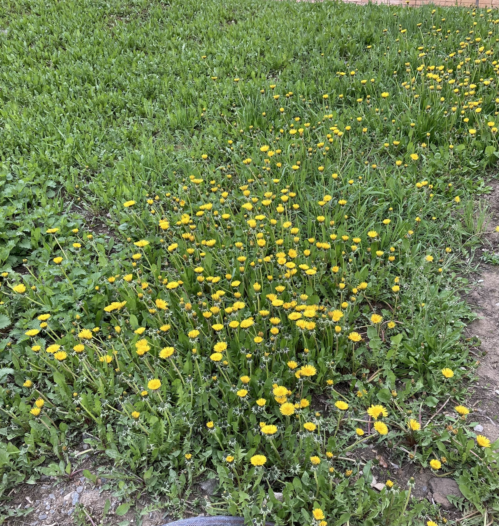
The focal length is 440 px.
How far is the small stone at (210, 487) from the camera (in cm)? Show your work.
Edges: (200, 485), (219, 485)
True size ≈ 9.4 cm
Size in pixels = 219 - 200 = 19 px
Distance = focal length × true size / size in pixels = 440 × 9.4 / 19 = 217.7 cm
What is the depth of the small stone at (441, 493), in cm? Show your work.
Edges: (432, 496), (463, 496)
True size ≈ 14.1 cm
Size in pixels = 463 - 432 = 31 px
Distance = focal length × true size / size in pixels = 440 × 14.1 / 31 = 200.1 cm
